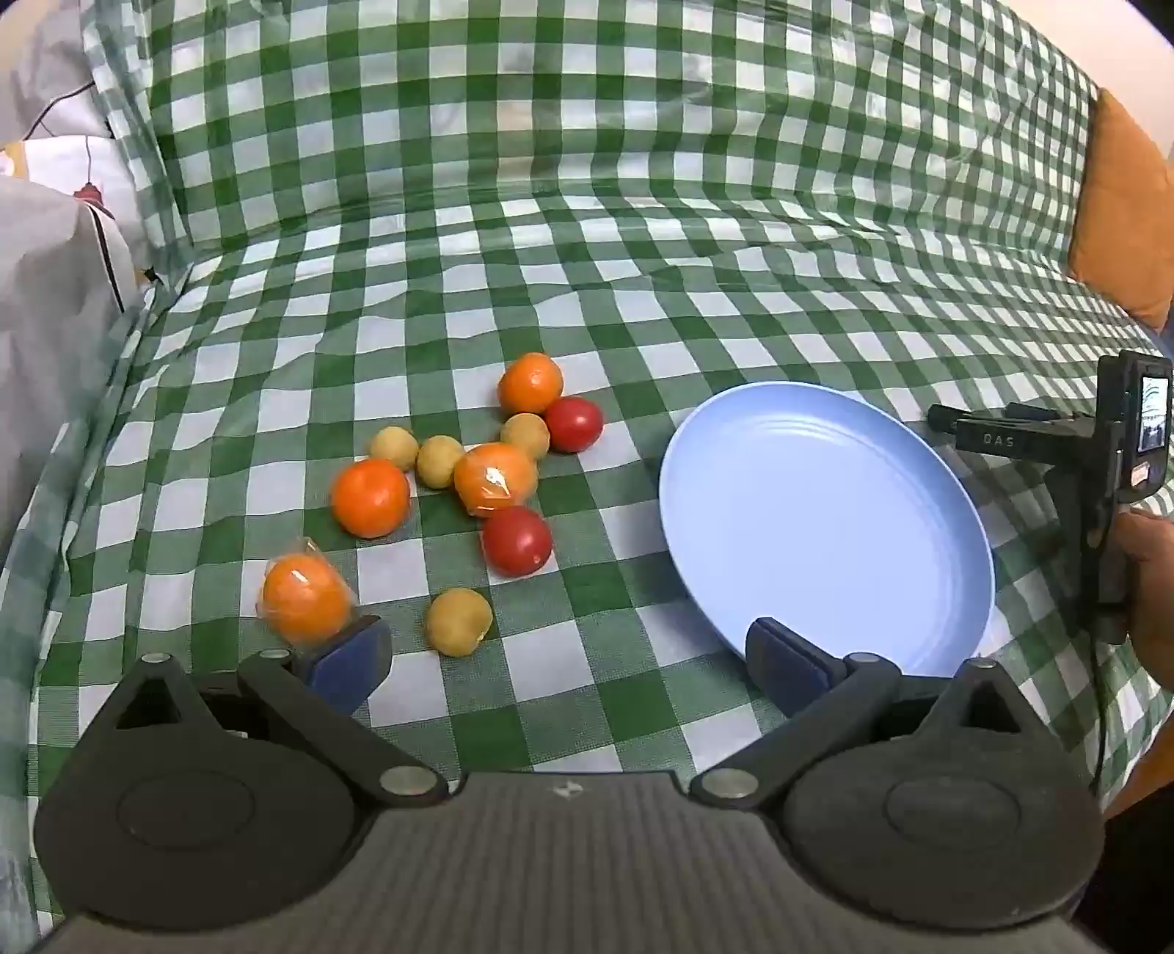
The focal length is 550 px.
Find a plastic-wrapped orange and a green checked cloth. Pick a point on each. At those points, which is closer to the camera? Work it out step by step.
Plastic-wrapped orange: at (495, 475), depth ≈ 25.7 cm
Green checked cloth: at (385, 200), depth ≈ 44.0 cm
Compare the depths: 25.7 < 44.0
Answer: plastic-wrapped orange
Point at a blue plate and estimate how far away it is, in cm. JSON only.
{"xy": [805, 508], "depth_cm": 28.3}
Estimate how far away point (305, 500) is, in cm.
26.2
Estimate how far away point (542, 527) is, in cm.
24.6
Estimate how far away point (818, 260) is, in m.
0.45
